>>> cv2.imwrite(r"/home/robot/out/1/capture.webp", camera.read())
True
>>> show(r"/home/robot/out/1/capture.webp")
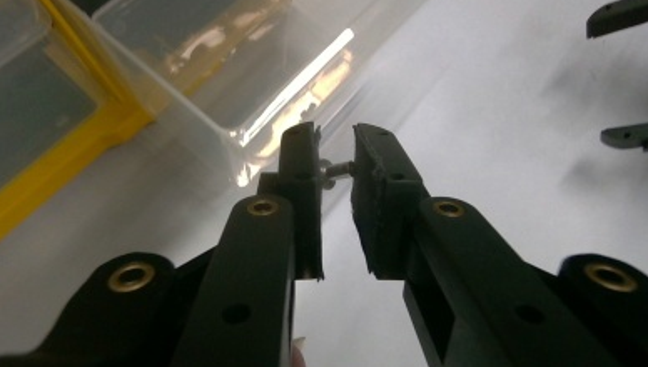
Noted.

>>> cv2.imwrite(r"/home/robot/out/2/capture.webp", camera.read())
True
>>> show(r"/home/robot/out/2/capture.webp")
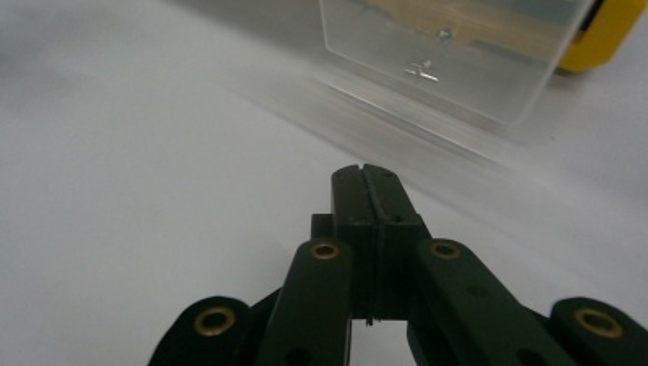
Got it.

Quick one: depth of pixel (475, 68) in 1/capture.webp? The depth at pixel (475, 68) in 1/capture.webp is 0.264 m.
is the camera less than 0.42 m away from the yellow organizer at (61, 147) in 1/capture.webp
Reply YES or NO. YES
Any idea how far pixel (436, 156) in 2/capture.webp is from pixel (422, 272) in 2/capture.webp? Between pixel (436, 156) in 2/capture.webp and pixel (422, 272) in 2/capture.webp, the distance is 0.125 m.
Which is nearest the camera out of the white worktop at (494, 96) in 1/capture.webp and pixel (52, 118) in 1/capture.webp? Between the white worktop at (494, 96) in 1/capture.webp and pixel (52, 118) in 1/capture.webp, the one that comes first in depth is pixel (52, 118) in 1/capture.webp.
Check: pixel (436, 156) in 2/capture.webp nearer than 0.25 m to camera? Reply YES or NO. YES
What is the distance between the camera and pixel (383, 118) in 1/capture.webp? Pixel (383, 118) in 1/capture.webp sits 0.241 m from the camera.
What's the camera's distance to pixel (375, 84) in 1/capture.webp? Pixel (375, 84) in 1/capture.webp sits 0.248 m from the camera.
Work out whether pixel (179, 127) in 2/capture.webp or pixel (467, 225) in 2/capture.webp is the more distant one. Of pixel (179, 127) in 2/capture.webp and pixel (467, 225) in 2/capture.webp, the more remote from the camera is pixel (179, 127) in 2/capture.webp.
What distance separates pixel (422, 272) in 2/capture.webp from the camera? The distance between the lens and pixel (422, 272) in 2/capture.webp is 0.070 m.
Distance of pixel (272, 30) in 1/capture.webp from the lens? Along the camera's viewing axis, pixel (272, 30) in 1/capture.webp is 0.251 m out.
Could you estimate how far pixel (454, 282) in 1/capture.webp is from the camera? The distance from the camera to pixel (454, 282) in 1/capture.webp is 0.064 m.
